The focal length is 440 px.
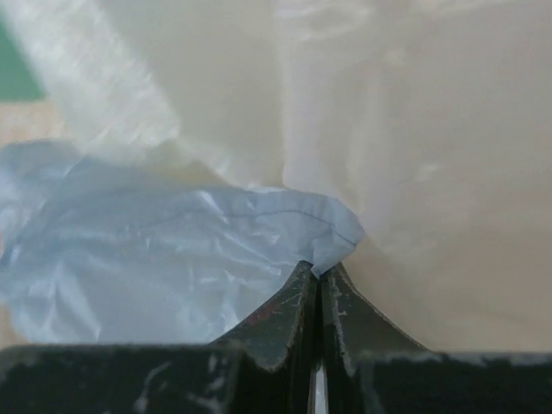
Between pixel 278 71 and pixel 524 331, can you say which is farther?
pixel 278 71

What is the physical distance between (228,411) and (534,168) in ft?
0.573

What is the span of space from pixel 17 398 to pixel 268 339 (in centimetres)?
5.0

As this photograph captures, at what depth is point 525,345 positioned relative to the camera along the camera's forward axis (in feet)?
0.573

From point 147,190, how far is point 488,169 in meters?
0.156

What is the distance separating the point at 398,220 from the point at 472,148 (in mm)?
44

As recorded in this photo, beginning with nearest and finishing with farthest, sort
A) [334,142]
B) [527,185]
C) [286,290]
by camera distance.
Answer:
1. [286,290]
2. [527,185]
3. [334,142]

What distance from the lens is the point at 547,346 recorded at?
0.170 meters

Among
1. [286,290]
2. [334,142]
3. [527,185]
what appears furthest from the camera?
[334,142]

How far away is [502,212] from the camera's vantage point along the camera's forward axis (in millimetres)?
174

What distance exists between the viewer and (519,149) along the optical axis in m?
0.167

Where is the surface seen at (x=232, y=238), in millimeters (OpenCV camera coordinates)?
(-18, 13, 186)

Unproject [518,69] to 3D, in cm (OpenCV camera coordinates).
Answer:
(9.7, -5.6, 16.3)

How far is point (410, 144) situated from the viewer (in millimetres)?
186

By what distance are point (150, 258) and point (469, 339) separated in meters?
0.148

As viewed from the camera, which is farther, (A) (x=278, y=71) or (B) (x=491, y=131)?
(A) (x=278, y=71)

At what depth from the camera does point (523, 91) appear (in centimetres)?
16.3

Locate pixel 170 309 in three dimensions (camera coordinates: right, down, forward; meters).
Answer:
(-0.044, 0.044, 0.193)

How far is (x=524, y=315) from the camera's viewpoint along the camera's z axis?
17.5cm

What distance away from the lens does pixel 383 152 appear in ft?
0.621

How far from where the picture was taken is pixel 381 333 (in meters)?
0.080

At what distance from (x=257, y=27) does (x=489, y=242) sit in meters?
0.147

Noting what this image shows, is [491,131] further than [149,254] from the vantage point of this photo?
No
